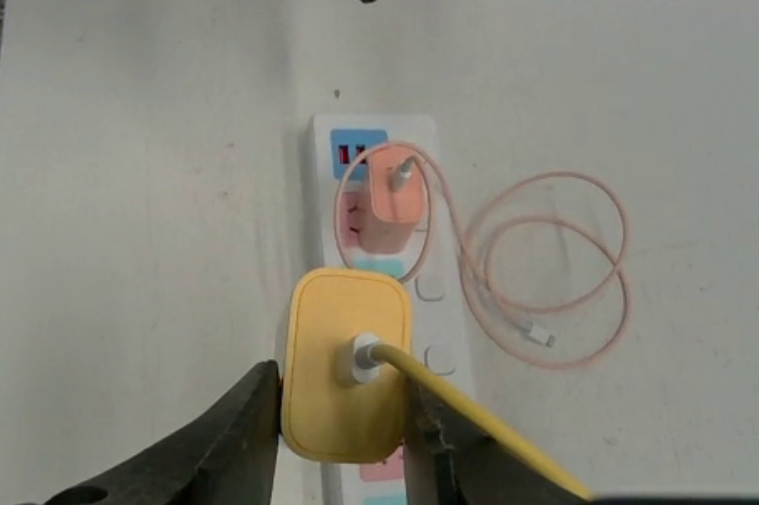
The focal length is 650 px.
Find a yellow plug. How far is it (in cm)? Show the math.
Location: (338, 419)
Edge pixels: (339, 460), (353, 271)
Size in pixels = sqrt((353 - 339)^2 + (460 - 271)^2) = 190 px
Real size ≈ 4.2 cm
Distance from the camera = focal length * real size / size in pixels = 650 * 4.2 / 190 = 14.4 cm
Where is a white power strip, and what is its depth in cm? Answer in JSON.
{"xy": [363, 494], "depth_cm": 31.5}
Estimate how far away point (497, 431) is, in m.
0.101
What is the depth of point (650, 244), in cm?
43.0
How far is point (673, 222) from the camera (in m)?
0.439
